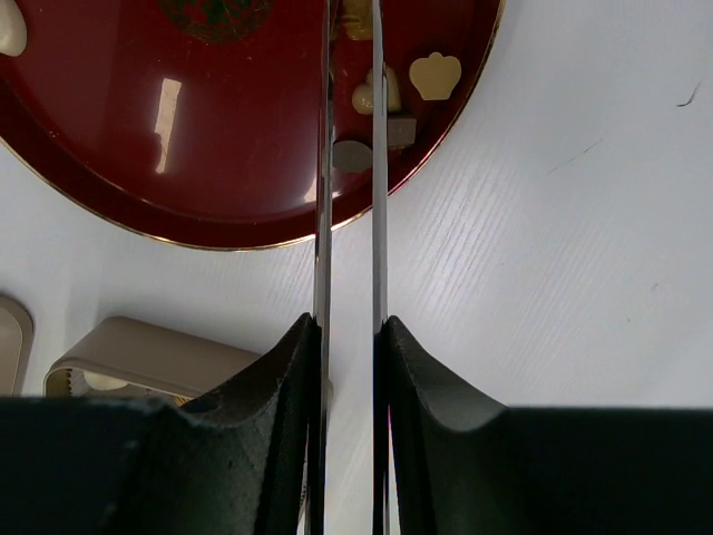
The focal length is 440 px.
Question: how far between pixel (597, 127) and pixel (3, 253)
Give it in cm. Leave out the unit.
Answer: 39.5

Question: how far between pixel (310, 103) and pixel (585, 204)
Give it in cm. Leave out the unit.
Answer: 18.1

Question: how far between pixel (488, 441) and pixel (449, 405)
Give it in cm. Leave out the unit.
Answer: 3.8

